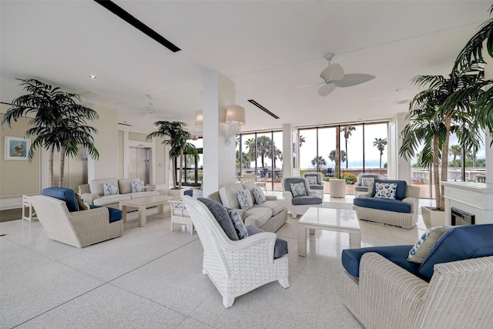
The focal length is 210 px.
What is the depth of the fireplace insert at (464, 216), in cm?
304.7
